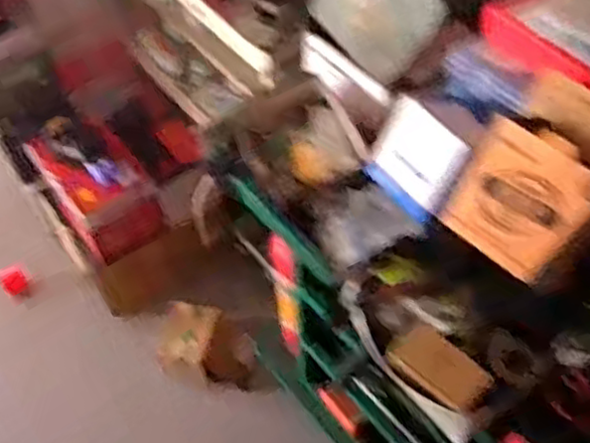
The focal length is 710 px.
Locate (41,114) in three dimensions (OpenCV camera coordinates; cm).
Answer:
(-55.9, -23.5, 157.5)

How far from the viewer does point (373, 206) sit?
2.971 feet

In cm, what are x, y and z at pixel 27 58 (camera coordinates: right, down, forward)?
(-56.4, -34.4, 151.0)

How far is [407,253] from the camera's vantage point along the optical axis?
0.823 m

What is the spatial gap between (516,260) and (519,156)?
0.367ft

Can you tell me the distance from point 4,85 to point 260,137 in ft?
2.572

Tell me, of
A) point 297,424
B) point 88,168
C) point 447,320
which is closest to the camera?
point 447,320

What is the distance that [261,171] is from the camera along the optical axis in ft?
3.228

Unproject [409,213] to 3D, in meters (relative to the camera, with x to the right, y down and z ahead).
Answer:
(0.138, -0.010, 0.855)

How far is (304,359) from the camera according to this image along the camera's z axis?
1443mm

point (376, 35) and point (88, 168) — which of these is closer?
point (376, 35)

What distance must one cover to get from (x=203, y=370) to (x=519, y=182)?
1045mm

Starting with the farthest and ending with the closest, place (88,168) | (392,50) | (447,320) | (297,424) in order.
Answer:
1. (297,424)
2. (88,168)
3. (392,50)
4. (447,320)

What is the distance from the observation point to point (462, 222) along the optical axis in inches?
31.56

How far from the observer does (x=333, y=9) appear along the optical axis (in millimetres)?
990

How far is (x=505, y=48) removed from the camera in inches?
33.80

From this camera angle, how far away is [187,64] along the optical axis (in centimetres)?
157.7

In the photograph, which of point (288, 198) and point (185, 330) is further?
point (185, 330)

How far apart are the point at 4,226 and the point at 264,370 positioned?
3.747 ft

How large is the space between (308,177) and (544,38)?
337mm

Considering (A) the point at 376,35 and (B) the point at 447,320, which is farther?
(A) the point at 376,35

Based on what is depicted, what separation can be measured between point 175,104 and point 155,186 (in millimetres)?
189

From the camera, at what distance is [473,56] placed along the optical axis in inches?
34.96
